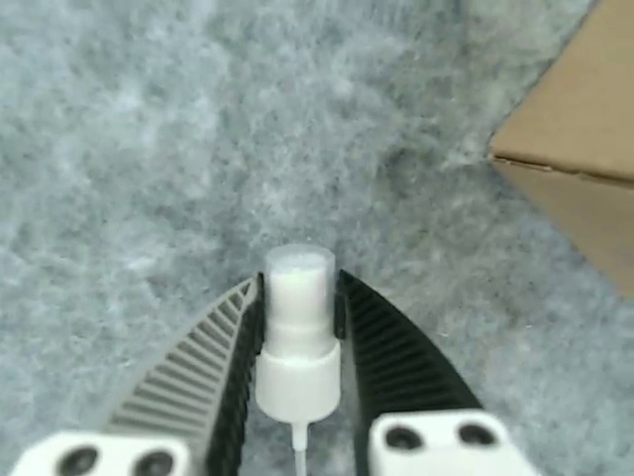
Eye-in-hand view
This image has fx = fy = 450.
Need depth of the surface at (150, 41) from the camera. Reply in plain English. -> Its depth is about 10.8 centimetres.
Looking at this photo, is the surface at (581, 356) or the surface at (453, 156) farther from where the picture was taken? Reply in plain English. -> the surface at (581, 356)
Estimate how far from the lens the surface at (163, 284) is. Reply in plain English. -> The surface at (163, 284) sits about 12.5 centimetres away.
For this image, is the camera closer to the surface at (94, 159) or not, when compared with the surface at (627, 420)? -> Yes.
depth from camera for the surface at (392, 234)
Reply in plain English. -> Approximately 13.2 centimetres.
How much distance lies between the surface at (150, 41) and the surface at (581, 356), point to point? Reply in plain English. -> The distance is about 16.3 centimetres.
